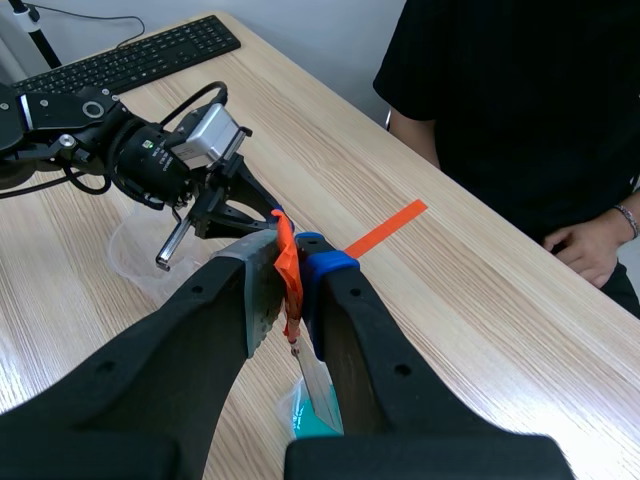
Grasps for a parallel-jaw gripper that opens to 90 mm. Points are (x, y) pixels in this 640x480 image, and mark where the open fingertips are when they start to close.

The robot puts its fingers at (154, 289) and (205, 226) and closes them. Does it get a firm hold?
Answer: Yes

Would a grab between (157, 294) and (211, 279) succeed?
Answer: No

